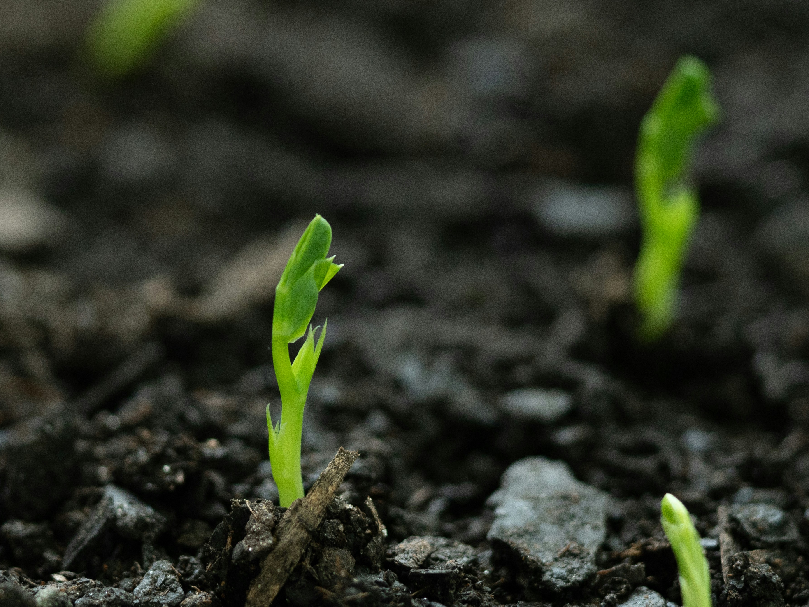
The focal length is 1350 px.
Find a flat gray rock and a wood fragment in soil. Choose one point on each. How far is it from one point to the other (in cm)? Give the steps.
Flat gray rock: at (548, 522), depth ≈ 14.7 cm
Wood fragment in soil: at (296, 533), depth ≈ 13.3 cm
Offset across the image ≈ 2.8 cm
Depth offset = 14.7 - 13.3 = 1.4 cm
Distance = √(offset across the image² + depth offset²) = √(2.8² + 1.4²) = 3.1 cm
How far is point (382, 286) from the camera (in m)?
0.198
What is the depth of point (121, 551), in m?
0.145
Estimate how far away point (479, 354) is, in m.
0.176
